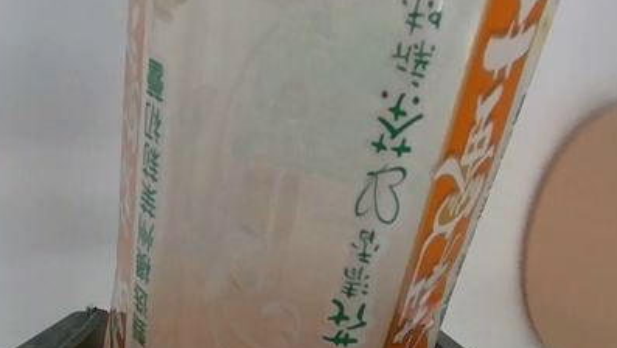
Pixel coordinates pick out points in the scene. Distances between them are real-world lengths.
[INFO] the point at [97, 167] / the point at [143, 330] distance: 20 cm
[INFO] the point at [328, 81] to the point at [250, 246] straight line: 2 cm
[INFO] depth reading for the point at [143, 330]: 10 cm
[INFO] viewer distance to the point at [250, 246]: 8 cm
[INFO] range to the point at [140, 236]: 9 cm
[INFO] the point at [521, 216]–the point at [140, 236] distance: 40 cm
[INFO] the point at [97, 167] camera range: 29 cm
